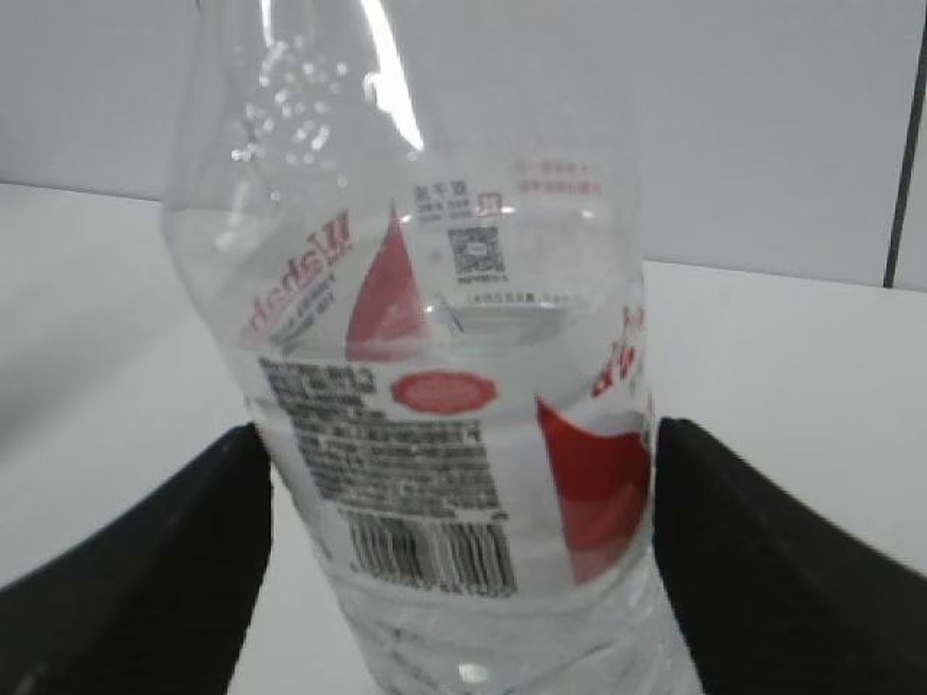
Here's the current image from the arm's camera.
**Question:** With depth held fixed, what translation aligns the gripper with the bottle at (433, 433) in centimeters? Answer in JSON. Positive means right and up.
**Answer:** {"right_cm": -0.4, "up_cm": 1.8}

